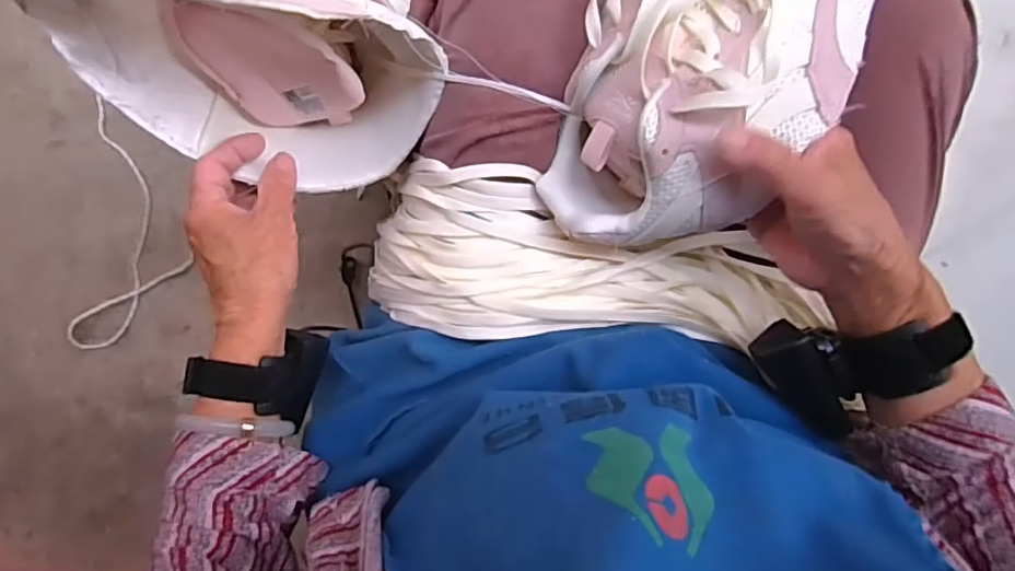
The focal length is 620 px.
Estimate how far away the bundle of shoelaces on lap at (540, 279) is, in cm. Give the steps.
Endpoints: (367, 282), (830, 314)
True span ≈ 30.8 cm
Span in the image = √((830 − 367)² + (314 − 282)²) = 464 px
Distance from the camera = focal length × true span ÷ span in the image = 620 × 30.8 ÷ 464 = 41.2 cm
